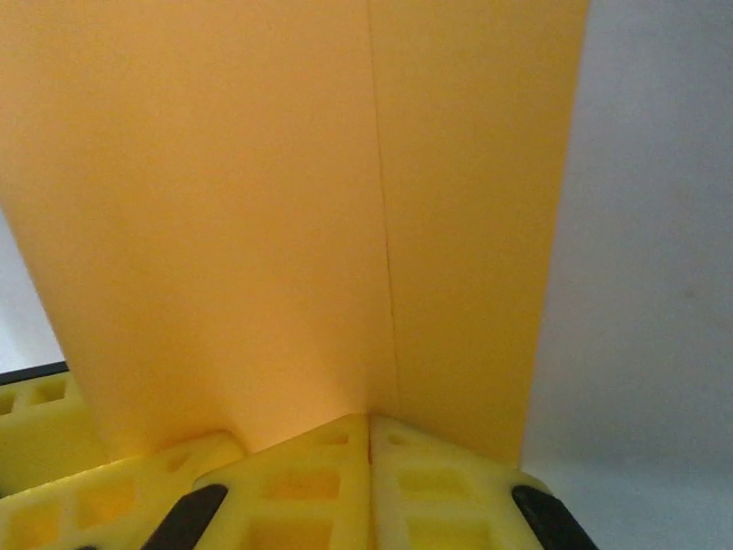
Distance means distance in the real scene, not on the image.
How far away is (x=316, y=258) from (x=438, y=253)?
0.022 metres

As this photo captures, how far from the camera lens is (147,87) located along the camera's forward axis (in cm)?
7.3

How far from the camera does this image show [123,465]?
95mm

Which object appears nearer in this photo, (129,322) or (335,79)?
(335,79)

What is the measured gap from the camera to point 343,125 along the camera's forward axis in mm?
71

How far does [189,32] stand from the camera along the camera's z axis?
0.226 ft

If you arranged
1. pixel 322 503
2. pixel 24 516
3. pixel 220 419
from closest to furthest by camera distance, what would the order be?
pixel 322 503
pixel 24 516
pixel 220 419

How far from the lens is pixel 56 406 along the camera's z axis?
113mm

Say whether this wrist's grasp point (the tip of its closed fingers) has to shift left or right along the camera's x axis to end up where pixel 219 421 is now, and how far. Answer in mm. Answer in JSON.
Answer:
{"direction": "left", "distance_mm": 35}

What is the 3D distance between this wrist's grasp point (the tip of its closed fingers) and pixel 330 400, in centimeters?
1.1

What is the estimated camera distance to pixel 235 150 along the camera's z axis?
7.6cm

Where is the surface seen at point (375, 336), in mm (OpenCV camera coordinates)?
(2, 12, 86)

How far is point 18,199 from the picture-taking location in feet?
0.261

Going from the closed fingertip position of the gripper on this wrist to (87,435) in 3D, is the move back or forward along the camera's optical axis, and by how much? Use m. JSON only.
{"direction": "forward", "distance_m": 0.021}

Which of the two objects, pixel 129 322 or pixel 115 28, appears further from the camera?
pixel 129 322

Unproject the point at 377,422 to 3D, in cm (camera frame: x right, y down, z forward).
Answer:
(0.2, 2.8, 8.6)

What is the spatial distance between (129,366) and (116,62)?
0.197 feet

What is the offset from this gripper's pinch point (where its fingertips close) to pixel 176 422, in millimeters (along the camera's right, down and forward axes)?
(-44, 0, 8)

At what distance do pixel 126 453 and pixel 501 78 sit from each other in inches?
4.31

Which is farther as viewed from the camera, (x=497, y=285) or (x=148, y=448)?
(x=148, y=448)

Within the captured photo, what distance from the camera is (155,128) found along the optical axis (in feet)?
0.251

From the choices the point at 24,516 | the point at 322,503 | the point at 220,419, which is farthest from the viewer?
the point at 220,419

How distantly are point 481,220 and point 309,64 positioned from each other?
36 millimetres

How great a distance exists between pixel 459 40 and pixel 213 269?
0.193 feet

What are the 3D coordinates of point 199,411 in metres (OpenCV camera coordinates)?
(-0.037, 0.031, 0.102)

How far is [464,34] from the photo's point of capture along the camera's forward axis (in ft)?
0.205

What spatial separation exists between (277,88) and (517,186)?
4.1 centimetres
